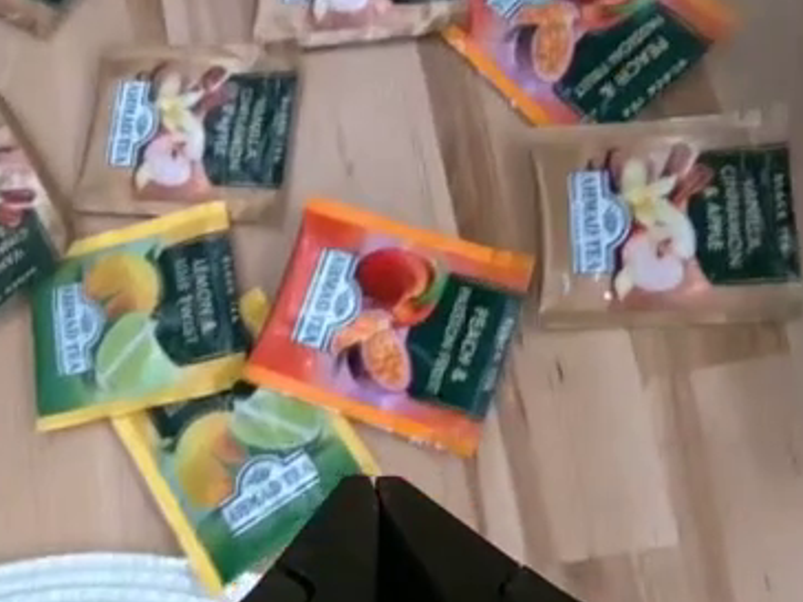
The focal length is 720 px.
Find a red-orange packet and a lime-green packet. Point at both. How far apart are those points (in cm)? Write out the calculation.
Red-orange packet: pixel (387, 331), depth ≈ 22.6 cm
Lime-green packet: pixel (245, 455), depth ≈ 22.5 cm
Gap in the image plane ≈ 5.9 cm
Depth gap = 22.6 - 22.5 = 0.1 cm
Distance = √(gap in the image plane² + depth gap²) = √(5.9² + 0.1²) = 5.9 cm
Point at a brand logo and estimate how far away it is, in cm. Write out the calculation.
Location: (598, 210)
Edge pixels: (597, 170), (605, 273)
Span in pixels = √((605 - 597)² + (273 - 170)²) = 103 px
Real span ≈ 3.4 cm
Depth = focal length · real span / span in pixels = 720 · 3.4 / 103 = 23.8 cm
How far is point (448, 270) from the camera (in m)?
0.227
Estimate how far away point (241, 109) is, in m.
0.249
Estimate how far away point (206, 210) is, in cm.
24.3
